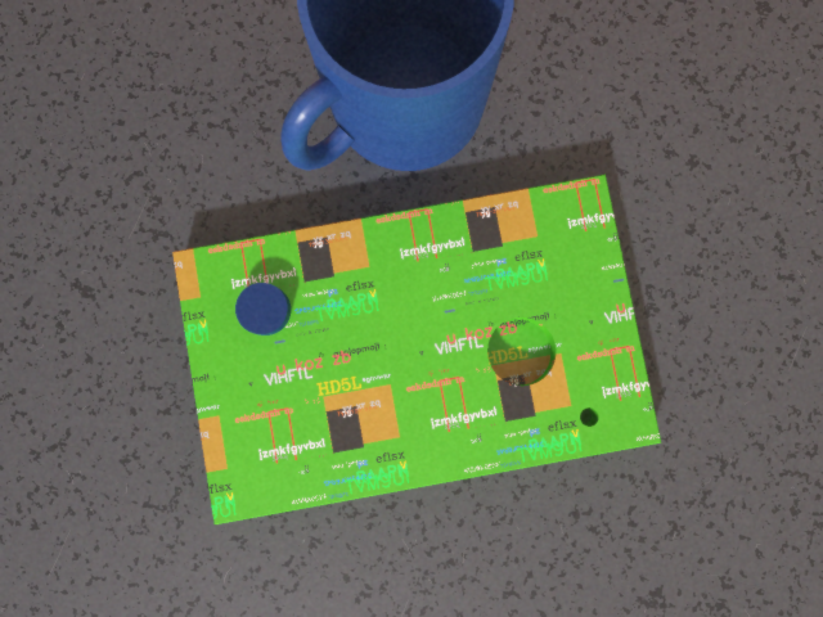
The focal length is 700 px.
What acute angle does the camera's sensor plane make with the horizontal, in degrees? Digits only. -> 5
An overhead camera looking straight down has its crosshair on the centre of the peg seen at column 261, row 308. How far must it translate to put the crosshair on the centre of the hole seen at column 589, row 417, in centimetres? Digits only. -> 15
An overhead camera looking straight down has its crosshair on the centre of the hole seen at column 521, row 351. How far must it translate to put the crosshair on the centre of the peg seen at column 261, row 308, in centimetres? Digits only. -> 11
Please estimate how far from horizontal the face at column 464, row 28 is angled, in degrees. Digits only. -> 89
